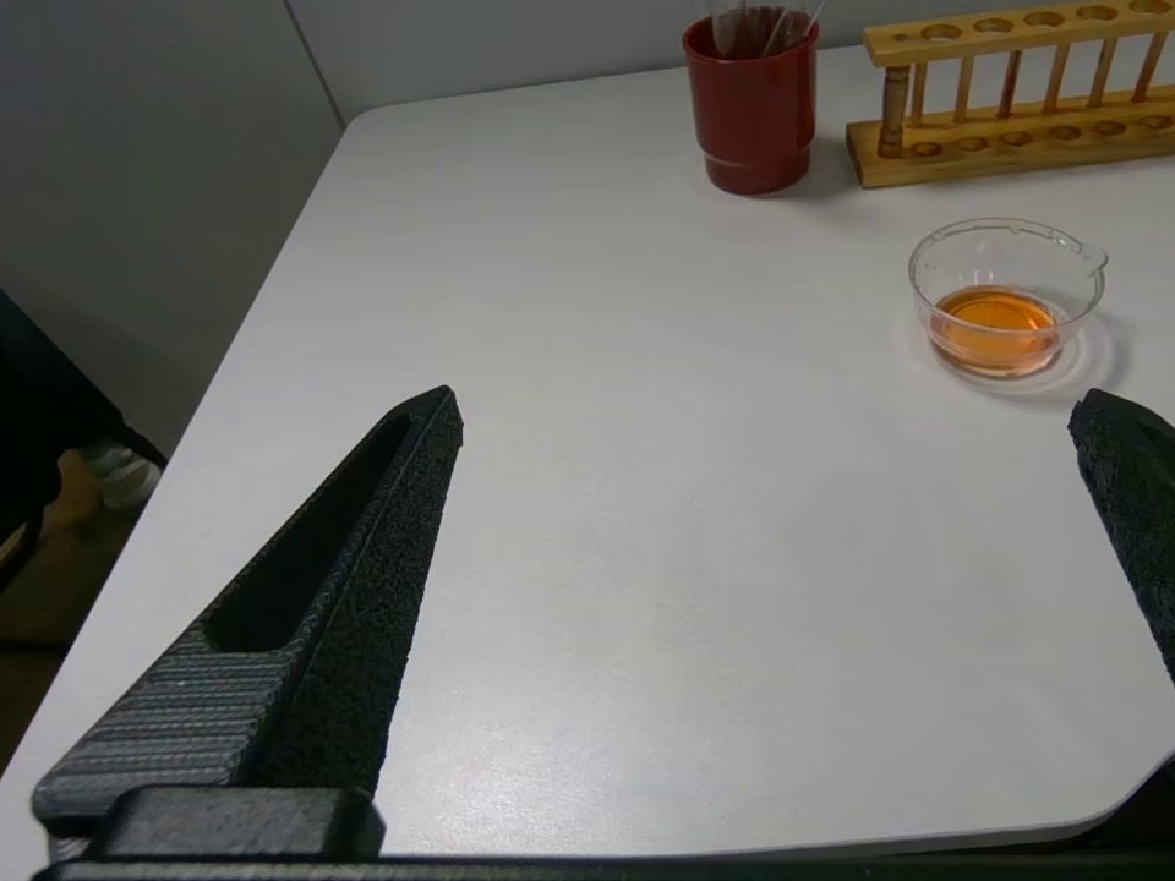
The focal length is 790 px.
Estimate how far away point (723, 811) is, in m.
0.262
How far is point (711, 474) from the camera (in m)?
0.359
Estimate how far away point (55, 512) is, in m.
1.495
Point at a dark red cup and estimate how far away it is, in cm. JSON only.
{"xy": [750, 89], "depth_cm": 46.4}
